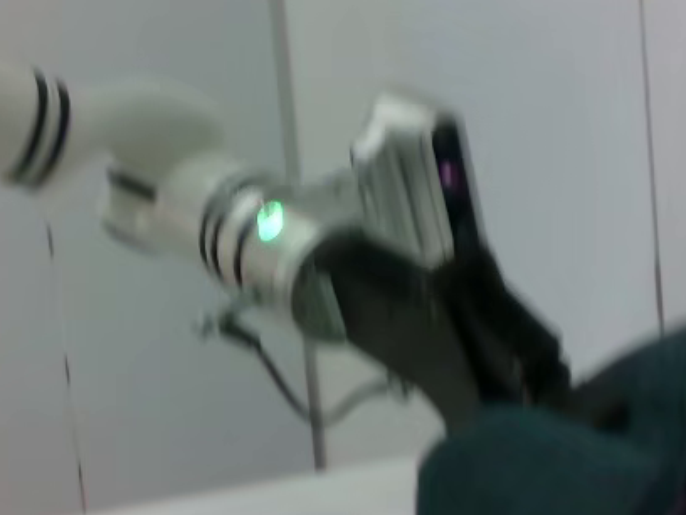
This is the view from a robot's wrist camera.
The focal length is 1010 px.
Question: Measure point (x=627, y=325) to point (x=0, y=325), straight line. [cm] A rough figure will do.
Answer: 99 cm.

Question: Measure point (x=369, y=59) to point (x=644, y=382), straight line. [cm] A rough figure will do.
Answer: 89 cm.

Question: Measure point (x=330, y=36) to point (x=335, y=499), straight line. [cm] A rough figure will do.
Answer: 69 cm.

Question: Estimate depth: point (x=37, y=406). [cm] A rough figure will do.
Answer: 149 cm.

Question: i need the depth for point (x=0, y=325)
[cm] A rough figure will do.
Answer: 146 cm.

